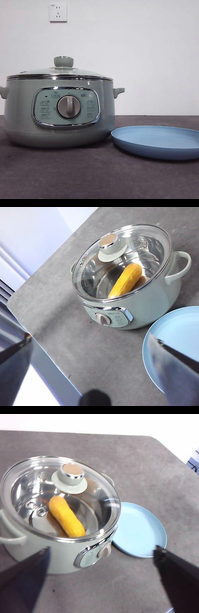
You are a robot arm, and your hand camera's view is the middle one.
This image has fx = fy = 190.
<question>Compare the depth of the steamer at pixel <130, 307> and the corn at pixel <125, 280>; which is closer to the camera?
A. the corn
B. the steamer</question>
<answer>B</answer>
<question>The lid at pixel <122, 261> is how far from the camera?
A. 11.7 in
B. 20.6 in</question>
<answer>B</answer>
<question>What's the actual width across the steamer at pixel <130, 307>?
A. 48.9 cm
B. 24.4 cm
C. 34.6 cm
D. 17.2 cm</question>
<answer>B</answer>
